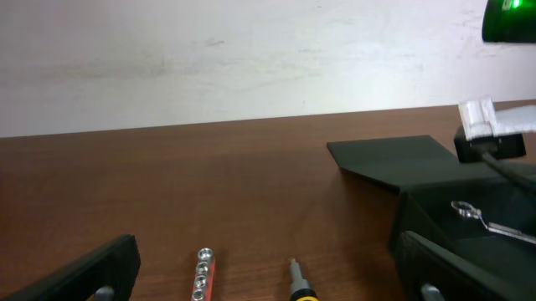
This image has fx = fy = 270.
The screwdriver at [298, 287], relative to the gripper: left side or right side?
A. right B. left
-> A. right
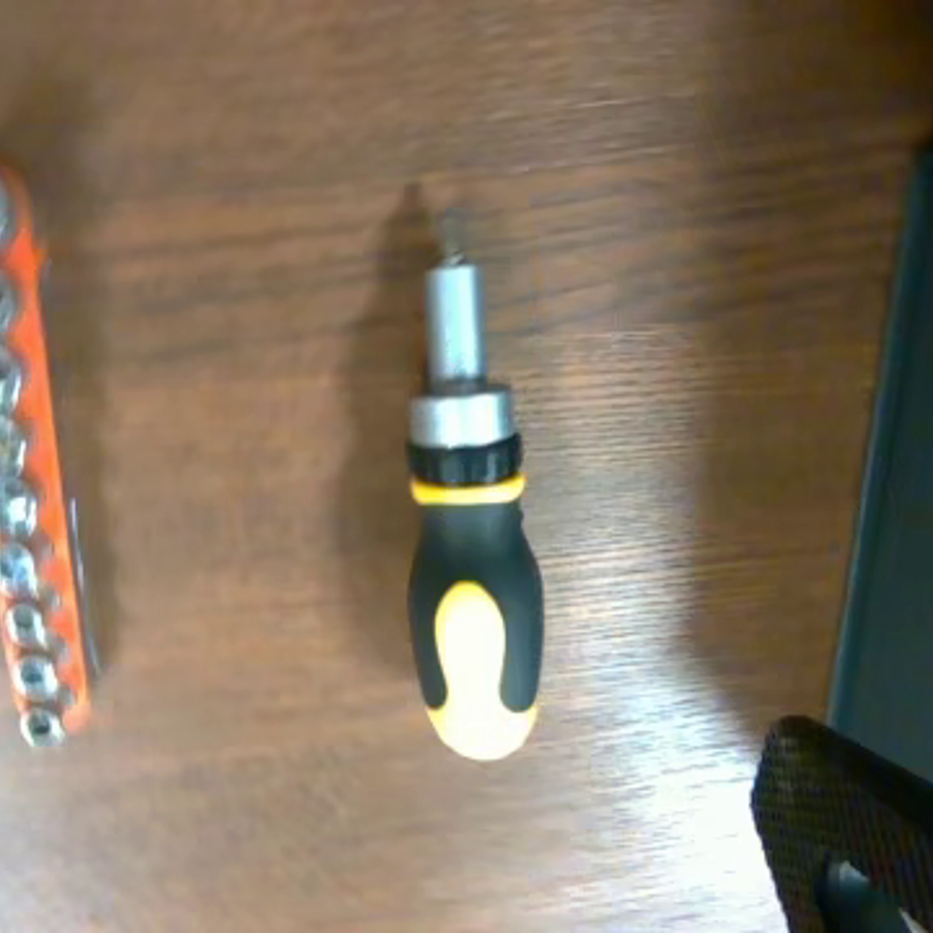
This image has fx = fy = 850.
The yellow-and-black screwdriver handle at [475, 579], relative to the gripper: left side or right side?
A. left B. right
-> B. right
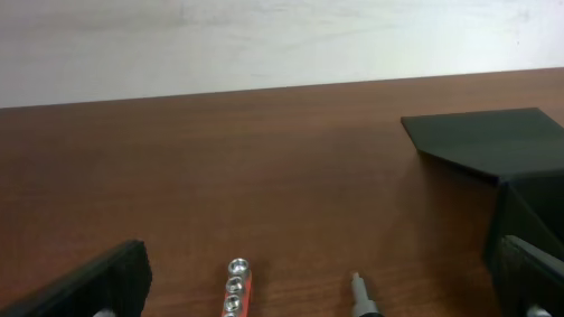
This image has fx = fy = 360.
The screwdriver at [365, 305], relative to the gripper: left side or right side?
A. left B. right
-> B. right
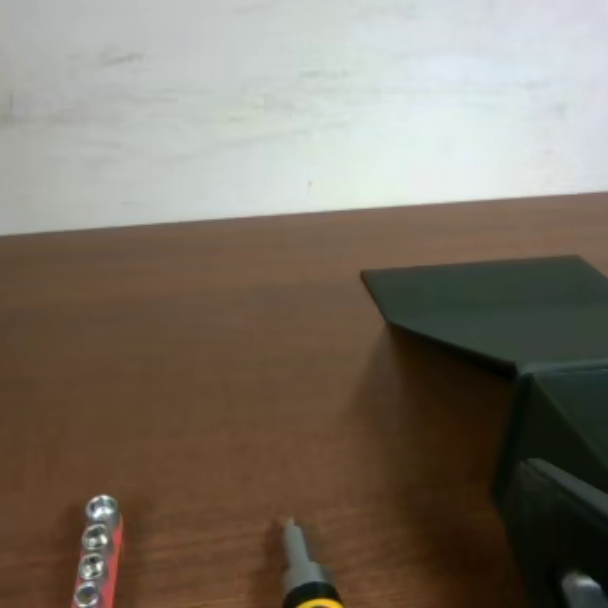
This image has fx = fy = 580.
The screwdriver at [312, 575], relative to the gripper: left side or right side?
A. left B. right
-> B. right
